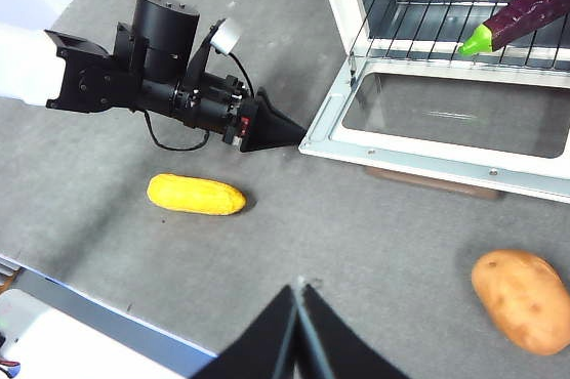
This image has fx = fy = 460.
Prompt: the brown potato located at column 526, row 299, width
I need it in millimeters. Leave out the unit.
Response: 61

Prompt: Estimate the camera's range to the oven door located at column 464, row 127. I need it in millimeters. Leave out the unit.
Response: 517

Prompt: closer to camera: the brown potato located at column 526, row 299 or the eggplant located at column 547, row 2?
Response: brown potato

